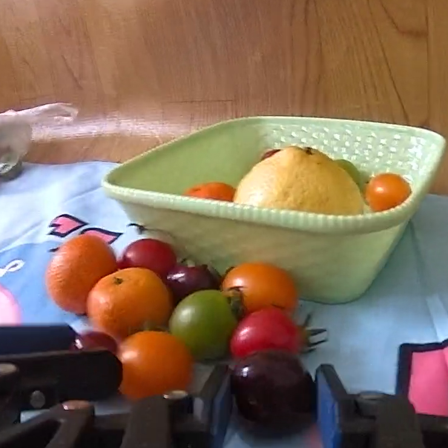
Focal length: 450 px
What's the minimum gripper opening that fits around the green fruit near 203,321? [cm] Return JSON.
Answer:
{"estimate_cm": 2.5}
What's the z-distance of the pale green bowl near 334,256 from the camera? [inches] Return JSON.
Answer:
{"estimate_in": 7.3}
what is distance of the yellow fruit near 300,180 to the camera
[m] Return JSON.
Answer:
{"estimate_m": 0.197}
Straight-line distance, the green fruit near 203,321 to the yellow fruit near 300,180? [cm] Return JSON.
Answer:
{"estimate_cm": 7.6}
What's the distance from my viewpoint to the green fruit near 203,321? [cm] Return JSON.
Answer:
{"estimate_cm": 17.2}
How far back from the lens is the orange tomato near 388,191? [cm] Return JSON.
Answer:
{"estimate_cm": 25.5}
